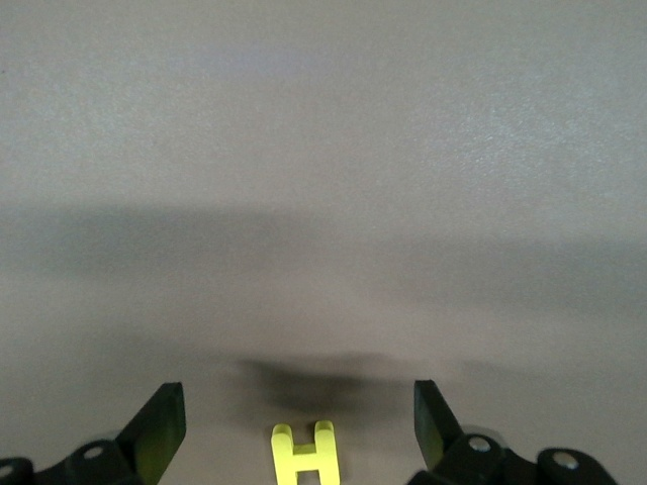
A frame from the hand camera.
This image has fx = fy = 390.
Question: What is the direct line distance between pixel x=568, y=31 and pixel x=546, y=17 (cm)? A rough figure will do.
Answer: 1 cm

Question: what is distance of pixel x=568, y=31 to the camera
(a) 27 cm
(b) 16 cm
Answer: b

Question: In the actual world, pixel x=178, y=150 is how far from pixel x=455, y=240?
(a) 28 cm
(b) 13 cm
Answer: b

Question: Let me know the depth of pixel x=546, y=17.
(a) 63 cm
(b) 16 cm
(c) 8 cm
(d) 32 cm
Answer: b

